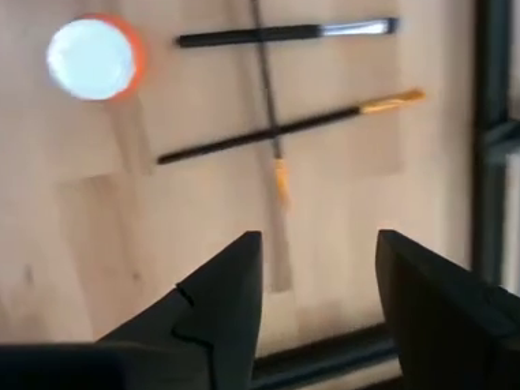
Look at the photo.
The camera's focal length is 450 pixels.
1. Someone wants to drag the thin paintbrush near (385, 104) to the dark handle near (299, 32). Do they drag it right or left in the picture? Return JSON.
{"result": "left"}
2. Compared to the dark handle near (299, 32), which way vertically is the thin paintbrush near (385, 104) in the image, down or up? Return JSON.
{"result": "down"}
